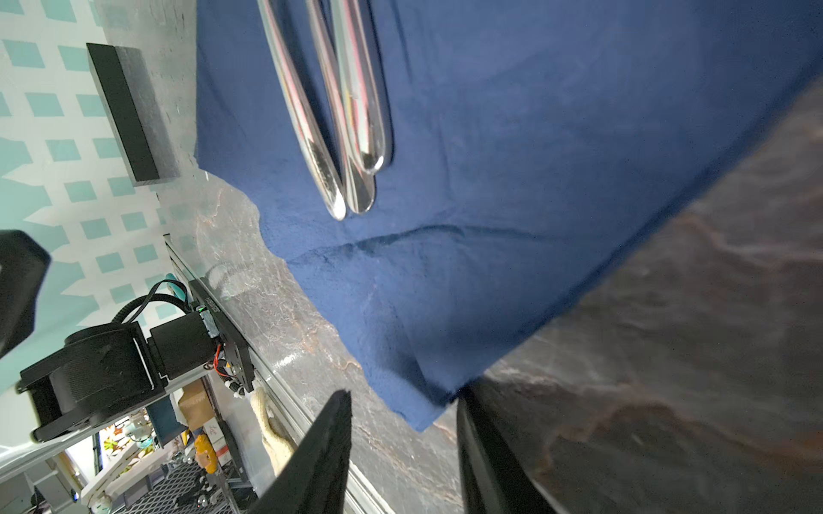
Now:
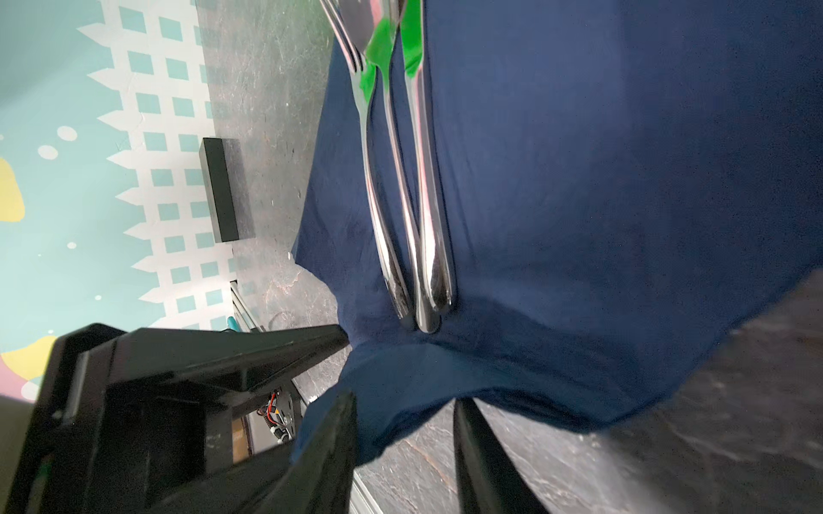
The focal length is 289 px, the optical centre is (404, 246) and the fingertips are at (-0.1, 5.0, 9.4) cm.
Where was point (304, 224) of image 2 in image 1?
[201, 107]
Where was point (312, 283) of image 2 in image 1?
[234, 202]
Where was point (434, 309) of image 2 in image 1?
[365, 174]
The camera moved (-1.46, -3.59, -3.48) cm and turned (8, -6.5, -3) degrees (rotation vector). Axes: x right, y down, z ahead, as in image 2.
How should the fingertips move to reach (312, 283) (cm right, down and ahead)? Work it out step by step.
Match in image 1: (234, 202)
Lens distortion: small, but non-square pixels can throw off triangulation
Depth by eye ≈ 25.6 cm
Right of the camera ≈ -8.2 cm
Down from the camera ≈ 3.1 cm
From the fingertips = (right, down, depth) − fingertips = (-8.2, 3.1, 25.6) − (-0.1, 5.0, 9.4) = (-8.1, -1.9, 16.2) cm
Between the fingers? no
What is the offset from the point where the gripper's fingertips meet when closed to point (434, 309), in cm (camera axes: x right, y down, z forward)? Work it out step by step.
Match in image 1: (365, 174)
Lens distortion: small
Without the rotation = (365, 174) rotated by (-8, 6.5, 3) degrees = (401, 215)
Shift in y = 215 − 309 = -94 px
Pixels from centre = 215 − 246 = -31 px
Depth = (focal length × move down − pixels from centre × move ahead) ÷ shift = (289 × (-3.59) − (-31) × (-3.48)) ÷ (-94) = (-1037.51 − 107.88) ÷ (-94) = -1145.39 ÷ (-94) = 12.2 cm
Right of the camera ≈ 1.3 cm
Down from the camera ≈ 2.5 cm
From the fingertips = (right, down, depth) − fingertips = (1.3, 2.5, 12.2) − (-0.1, 5.0, 9.4) = (1.4, -2.5, 2.8) cm
Between the fingers? no
